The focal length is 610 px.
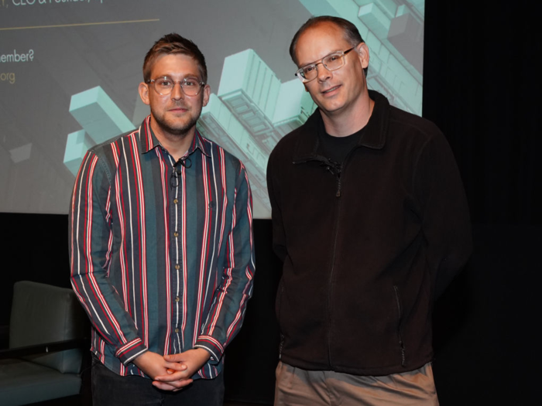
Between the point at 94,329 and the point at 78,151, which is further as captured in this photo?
the point at 78,151

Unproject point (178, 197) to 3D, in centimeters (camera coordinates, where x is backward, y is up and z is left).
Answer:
(-201, 2, 31)

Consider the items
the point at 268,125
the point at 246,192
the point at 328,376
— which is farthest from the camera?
the point at 268,125

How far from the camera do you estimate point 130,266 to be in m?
1.93

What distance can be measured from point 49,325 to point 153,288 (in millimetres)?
1741

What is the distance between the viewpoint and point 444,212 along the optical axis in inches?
72.6

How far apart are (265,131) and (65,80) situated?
5.46ft

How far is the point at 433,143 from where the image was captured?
1.82m

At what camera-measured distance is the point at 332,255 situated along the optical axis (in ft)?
5.90

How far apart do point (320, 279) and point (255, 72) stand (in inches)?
104

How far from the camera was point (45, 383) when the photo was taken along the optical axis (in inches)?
125

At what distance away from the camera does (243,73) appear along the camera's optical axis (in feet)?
13.8

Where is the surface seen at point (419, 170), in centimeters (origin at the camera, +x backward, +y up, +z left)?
(-181, 10, -44)

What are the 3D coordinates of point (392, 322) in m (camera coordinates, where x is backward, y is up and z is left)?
(-1.75, -0.35, -0.35)

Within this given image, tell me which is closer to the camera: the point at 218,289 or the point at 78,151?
the point at 218,289

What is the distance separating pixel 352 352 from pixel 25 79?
396 centimetres

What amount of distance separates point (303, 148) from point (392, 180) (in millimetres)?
322

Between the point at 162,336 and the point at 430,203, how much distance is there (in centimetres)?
94

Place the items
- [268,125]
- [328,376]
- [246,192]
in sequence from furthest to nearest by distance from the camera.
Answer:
[268,125] > [246,192] > [328,376]

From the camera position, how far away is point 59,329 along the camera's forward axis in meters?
3.34

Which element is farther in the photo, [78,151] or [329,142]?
[78,151]

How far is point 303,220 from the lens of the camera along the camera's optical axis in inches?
74.9

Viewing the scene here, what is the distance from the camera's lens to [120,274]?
1.93 meters
